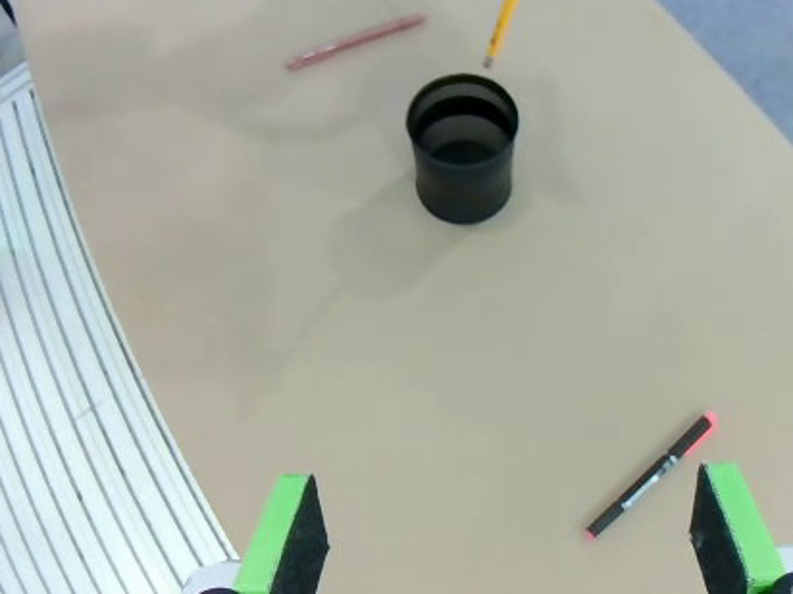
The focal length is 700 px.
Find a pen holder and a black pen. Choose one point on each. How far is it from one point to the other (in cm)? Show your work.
Pen holder: pixel (460, 118), depth ≈ 54.9 cm
Black pen: pixel (703, 425), depth ≈ 52.0 cm
Offset in the image plane ≈ 30.7 cm
Depth offset = 54.9 - 52.0 = 2.9 cm
Total distance = sqrt(offset in the image plane^2 + depth offset^2) = sqrt(30.7^2 + 2.9^2) = 30.8 cm
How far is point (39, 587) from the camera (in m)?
0.579
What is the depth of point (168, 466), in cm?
63.3
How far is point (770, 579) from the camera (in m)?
0.097
